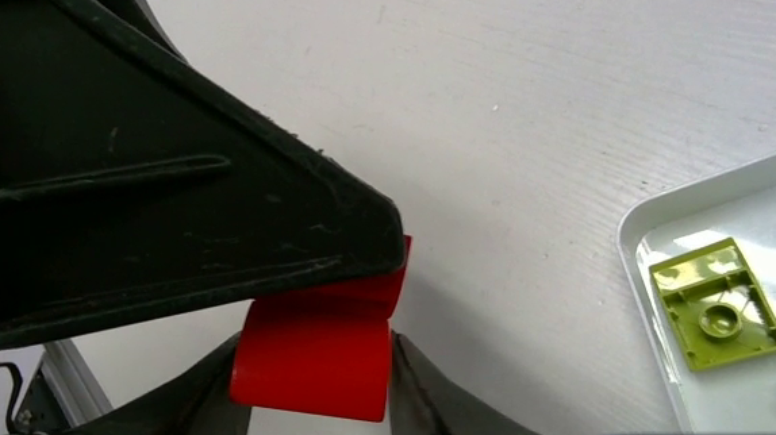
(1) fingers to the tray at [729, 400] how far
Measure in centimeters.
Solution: approximately 17.1 cm
